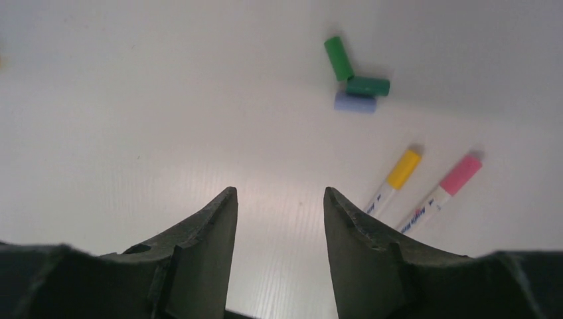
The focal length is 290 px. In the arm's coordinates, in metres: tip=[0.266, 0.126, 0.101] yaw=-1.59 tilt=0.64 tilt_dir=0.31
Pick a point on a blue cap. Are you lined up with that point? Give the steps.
Blue cap: at (354, 103)
Where the gripper would land, going straight down: (307, 149)
Gap right in the picture ≈ 0.035 m
Gap up in the picture ≈ 0.039 m
Picture right, in the arm's axes = (cos(yaw), sin(yaw)) = (cos(-1.59), sin(-1.59)) = (-0.019, -1.000)
Picture up, in the arm's axes = (-sin(yaw), cos(yaw)) = (1.000, -0.019)
Move = gap right × picture right + gap up × picture up = 0.035 × (-0.019, -1.000) + 0.039 × (1.000, -0.019) = (0.038, -0.036) m
New position = tip + move = (0.266, 0.126) + (0.038, -0.036) = (0.304, 0.090) m
Distance to move = √(0.038² + (-0.036)²) = 0.052 m
Lined up (within 0.02 m)? 0.052 ≥ 0.02, so no
